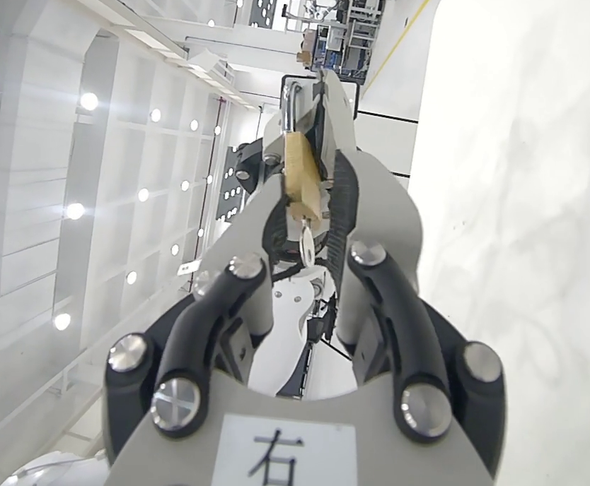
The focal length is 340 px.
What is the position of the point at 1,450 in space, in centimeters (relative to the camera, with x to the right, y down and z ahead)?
(-302.0, 217.0, 360.2)

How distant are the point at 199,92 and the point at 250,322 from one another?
20.608 ft

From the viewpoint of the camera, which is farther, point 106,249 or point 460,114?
point 106,249

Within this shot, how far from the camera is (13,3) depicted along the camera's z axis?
89.32 inches

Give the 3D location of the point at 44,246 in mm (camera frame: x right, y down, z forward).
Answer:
(-2584, 58, 3466)

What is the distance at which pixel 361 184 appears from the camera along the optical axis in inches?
4.12

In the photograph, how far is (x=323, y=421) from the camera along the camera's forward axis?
0.063 metres

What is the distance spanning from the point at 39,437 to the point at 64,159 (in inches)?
128.16

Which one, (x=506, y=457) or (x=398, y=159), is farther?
(x=398, y=159)

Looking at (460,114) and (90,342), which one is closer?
(460,114)

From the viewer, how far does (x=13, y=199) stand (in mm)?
2941

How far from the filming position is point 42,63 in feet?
8.823

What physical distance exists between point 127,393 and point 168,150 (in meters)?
5.684

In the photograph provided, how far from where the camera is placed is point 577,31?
19.5 cm

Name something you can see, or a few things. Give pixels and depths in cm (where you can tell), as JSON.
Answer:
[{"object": "small silver key", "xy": [307, 243]}, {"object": "padlock", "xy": [302, 176]}, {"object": "shackle", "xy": [293, 102], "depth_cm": 15.1}, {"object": "tabletop", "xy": [574, 173], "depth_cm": 20.4}]

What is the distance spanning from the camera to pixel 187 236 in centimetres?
626.8

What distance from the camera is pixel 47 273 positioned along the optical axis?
3614 millimetres

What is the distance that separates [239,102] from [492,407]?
646.0 cm
